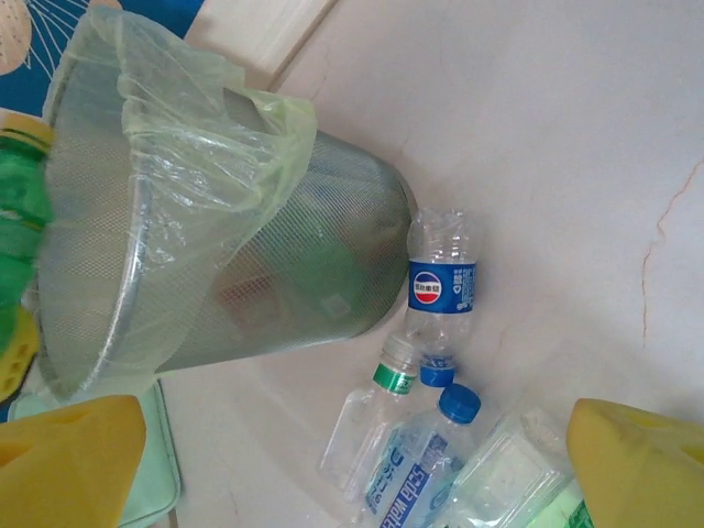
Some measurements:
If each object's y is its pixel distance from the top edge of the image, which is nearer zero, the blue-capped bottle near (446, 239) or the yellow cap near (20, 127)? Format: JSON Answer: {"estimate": "the yellow cap"}
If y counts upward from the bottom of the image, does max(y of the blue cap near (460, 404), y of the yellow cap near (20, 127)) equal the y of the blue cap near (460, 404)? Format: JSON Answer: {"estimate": "no"}
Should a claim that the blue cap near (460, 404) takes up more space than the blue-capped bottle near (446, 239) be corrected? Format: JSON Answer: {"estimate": "yes"}
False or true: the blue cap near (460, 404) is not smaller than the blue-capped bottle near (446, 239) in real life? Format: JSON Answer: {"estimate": "false"}
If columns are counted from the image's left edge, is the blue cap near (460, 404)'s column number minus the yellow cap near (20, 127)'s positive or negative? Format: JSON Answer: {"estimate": "positive"}
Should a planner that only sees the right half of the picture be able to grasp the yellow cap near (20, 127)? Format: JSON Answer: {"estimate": "no"}
